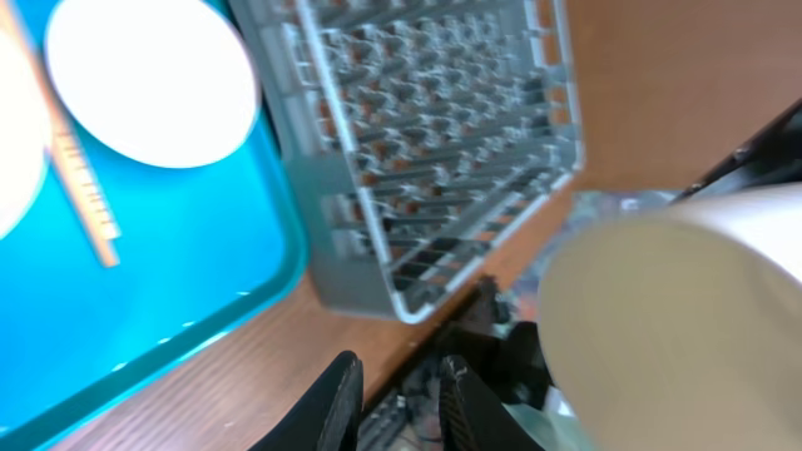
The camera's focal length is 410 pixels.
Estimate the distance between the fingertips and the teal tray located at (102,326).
27.6 centimeters
